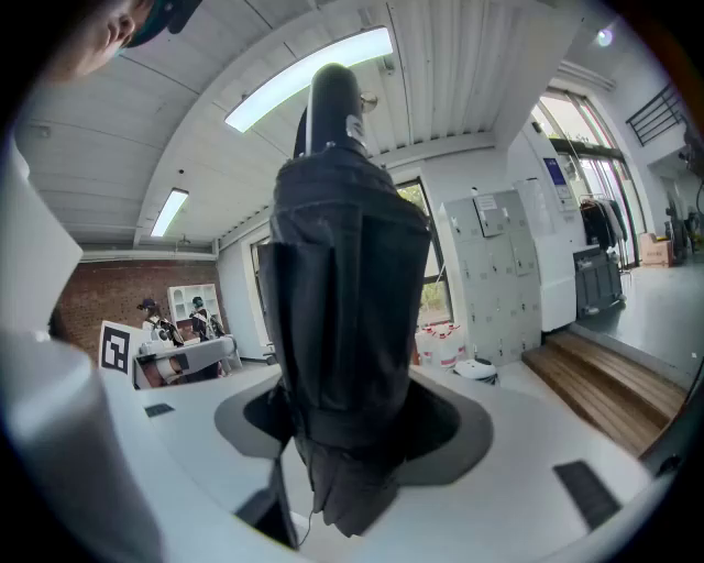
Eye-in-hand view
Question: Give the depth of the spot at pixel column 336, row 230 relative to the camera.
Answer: 6.2 centimeters

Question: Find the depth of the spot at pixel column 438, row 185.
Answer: 188.1 centimeters

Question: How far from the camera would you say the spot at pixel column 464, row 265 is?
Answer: 147.2 centimeters

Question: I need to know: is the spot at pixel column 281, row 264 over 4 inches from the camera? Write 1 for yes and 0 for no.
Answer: 0

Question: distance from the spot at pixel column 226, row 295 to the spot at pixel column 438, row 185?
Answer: 467.3 centimeters

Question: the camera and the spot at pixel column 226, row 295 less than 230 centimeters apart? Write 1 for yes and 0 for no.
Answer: 0

